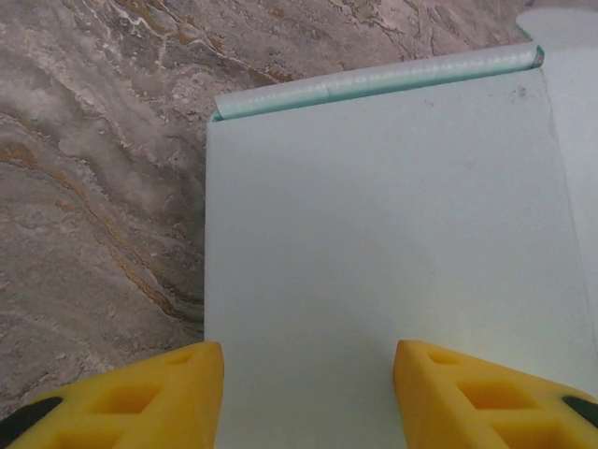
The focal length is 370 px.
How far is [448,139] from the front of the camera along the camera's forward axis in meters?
0.104

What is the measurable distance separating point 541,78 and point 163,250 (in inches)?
5.06

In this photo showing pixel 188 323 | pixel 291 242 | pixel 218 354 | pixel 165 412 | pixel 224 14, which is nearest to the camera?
pixel 165 412

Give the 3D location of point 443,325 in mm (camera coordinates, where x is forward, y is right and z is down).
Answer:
(95, 36, 26)

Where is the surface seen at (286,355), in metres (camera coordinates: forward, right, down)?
(0.104, -0.005, 0.037)

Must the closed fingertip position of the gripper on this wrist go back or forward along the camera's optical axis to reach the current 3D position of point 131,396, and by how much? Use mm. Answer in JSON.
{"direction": "back", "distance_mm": 21}

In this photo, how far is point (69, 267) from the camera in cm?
11.0

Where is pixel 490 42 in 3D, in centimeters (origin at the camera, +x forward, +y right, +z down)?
(38.8, 19.9, -19.5)

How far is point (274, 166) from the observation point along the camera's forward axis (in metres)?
0.116

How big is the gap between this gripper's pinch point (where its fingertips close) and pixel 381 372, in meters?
0.020

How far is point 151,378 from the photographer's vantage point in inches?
2.81

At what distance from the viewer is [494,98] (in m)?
0.103

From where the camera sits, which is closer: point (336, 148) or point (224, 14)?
point (336, 148)

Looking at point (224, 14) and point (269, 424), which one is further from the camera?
point (224, 14)

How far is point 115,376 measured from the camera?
7.2cm

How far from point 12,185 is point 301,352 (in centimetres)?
9.6

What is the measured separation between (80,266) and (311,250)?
0.234ft

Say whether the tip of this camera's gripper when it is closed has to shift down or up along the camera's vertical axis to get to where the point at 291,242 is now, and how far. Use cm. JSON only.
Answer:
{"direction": "up", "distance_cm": 3.0}

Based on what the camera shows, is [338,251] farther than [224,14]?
No

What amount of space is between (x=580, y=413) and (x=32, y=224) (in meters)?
0.136

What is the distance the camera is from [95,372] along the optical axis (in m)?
0.110

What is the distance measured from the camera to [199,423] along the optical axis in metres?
0.075

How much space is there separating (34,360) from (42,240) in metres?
0.034

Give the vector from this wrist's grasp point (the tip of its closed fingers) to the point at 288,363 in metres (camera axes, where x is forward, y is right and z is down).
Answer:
(0.010, -0.006, 0.004)

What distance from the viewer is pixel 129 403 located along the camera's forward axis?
7.2cm

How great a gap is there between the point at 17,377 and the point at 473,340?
4.77 inches

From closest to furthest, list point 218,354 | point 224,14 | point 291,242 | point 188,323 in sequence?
point 218,354 < point 291,242 < point 188,323 < point 224,14
